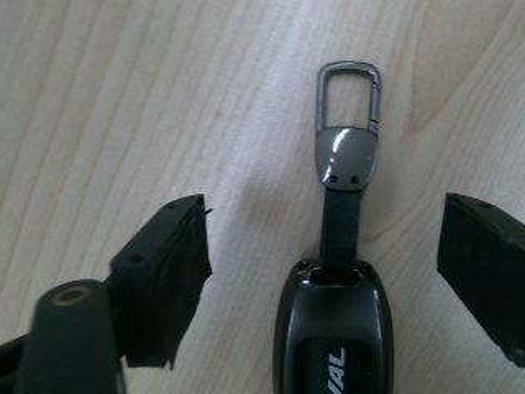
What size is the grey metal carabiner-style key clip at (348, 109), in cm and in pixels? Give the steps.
Actual size ≈ 4.3 cm
Endpoints: (346, 189), (350, 61)
Apparent size = √((350 - 346)² + (189 - 61)²) = 128 px
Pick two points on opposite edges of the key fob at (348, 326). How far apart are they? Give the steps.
Actual size ≈ 3.7 cm
Endpoints: (278, 326), (391, 326)
Apparent size = 391 - 278 = 113 px
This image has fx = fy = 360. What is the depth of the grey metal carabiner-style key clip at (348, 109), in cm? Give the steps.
Distance from the camera = focal length × actual size / apparent size = 360 × 4.3 / 128 = 12.1 cm
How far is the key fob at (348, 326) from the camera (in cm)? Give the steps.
Distance from the camera = focal length × actual size / apparent size = 360 × 3.7 / 113 = 11.8 cm
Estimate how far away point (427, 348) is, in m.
0.132
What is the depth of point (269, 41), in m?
0.123
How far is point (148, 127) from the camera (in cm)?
13.1
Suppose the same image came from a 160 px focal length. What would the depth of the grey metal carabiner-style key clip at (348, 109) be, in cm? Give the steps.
Distance from the camera = focal length × actual size / apparent size = 160 × 4.3 / 128 = 5.4 cm
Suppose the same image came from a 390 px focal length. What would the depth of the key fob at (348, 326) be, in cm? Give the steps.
Distance from the camera = focal length × actual size / apparent size = 390 × 3.7 / 113 = 12.8 cm
